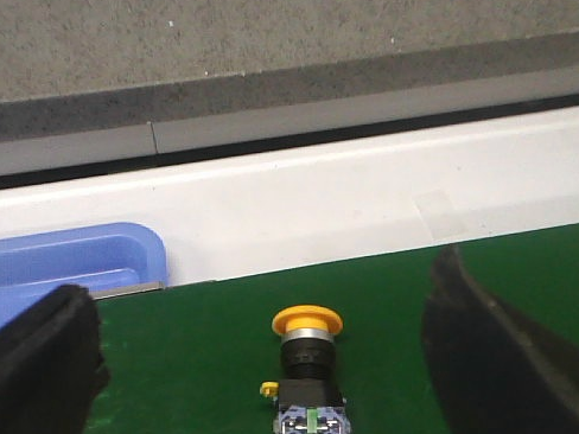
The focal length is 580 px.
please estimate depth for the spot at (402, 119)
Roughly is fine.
553 millimeters
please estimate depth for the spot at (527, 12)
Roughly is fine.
518 millimeters
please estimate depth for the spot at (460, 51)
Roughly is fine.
493 millimeters
